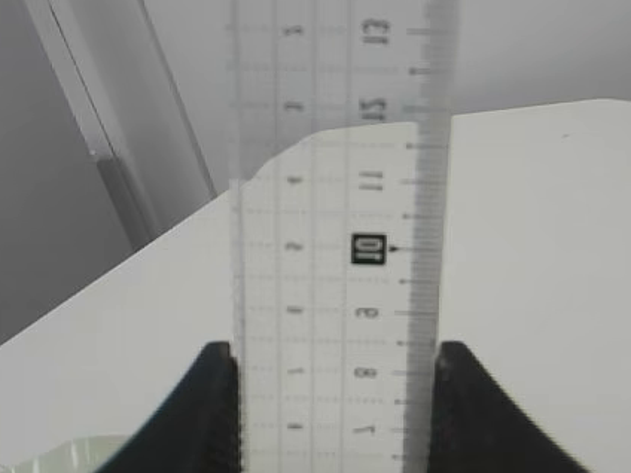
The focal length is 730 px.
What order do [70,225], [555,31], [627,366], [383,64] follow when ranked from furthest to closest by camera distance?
[70,225] > [555,31] > [627,366] > [383,64]

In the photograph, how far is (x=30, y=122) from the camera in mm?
1238

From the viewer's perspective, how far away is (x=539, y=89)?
2.802 ft

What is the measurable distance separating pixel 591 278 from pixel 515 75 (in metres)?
0.457

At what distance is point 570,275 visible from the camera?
0.473m

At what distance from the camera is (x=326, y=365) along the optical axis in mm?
107

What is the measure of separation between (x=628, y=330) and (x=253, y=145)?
0.359 meters

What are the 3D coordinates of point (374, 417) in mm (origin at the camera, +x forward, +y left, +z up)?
(109, -9, -27)

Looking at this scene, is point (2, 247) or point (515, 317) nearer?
point (515, 317)

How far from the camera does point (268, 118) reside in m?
0.099

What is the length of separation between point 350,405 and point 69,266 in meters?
1.271

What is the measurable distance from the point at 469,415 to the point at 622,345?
0.336 metres

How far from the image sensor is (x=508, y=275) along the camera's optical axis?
1.638 feet

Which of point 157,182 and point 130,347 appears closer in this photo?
point 130,347

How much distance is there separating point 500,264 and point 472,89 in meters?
0.437

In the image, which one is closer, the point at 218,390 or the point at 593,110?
the point at 218,390

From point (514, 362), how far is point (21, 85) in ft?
3.464

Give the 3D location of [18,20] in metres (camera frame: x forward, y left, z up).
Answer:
(1.223, 0.492, 0.360)

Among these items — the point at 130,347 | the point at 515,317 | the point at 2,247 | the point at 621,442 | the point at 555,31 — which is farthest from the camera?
the point at 2,247

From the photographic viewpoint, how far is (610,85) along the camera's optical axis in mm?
809

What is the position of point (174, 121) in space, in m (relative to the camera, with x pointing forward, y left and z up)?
(1.268, 0.244, 0.200)

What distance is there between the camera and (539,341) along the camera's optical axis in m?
0.422

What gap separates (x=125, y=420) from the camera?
495 millimetres
